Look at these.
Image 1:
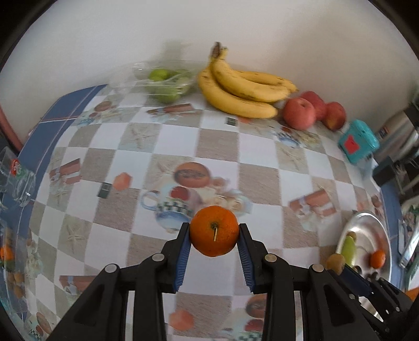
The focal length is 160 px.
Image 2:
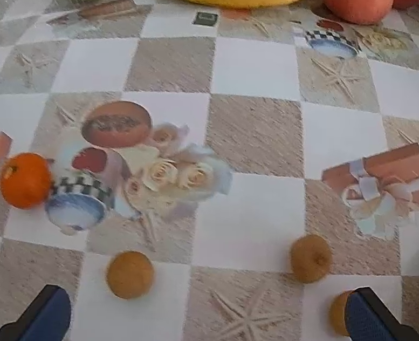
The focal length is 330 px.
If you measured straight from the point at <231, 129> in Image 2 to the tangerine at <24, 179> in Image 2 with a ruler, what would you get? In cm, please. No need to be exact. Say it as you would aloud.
Fourteen centimetres
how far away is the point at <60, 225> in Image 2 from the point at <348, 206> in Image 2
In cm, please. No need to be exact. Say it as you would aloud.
Nineteen centimetres
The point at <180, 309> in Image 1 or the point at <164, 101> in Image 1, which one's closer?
The point at <180, 309> in Image 1
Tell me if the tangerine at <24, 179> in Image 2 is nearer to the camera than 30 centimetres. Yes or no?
Yes
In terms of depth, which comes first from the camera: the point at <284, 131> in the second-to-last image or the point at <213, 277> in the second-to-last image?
The point at <213, 277> in the second-to-last image
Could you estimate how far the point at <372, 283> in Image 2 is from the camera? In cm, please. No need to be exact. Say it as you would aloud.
Eighteen centimetres
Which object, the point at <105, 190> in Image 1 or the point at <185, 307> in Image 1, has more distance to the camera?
The point at <105, 190> in Image 1
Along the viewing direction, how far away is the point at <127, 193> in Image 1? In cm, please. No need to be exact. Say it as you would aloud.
Twenty-one centimetres
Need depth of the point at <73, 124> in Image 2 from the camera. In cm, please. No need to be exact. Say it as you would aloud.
Twenty-four centimetres
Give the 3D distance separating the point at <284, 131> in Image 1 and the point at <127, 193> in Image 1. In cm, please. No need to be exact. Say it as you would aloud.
Thirty centimetres
